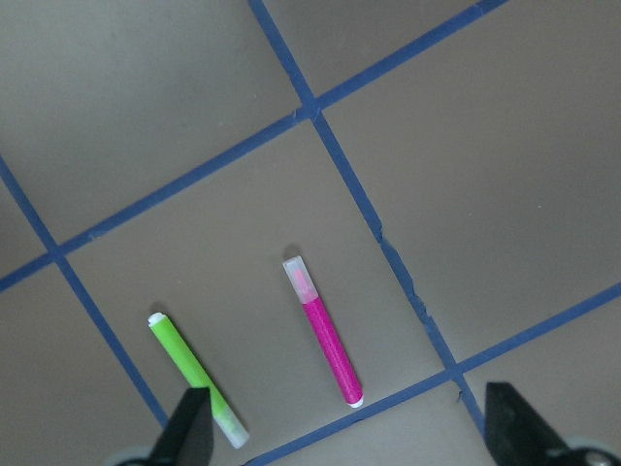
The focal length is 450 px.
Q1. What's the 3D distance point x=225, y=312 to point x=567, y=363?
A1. 27.8 centimeters.

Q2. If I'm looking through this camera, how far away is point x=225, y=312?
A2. 37.0 centimeters.

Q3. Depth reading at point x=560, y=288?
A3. 35.0 centimeters.

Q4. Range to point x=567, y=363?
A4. 36.0 centimeters.

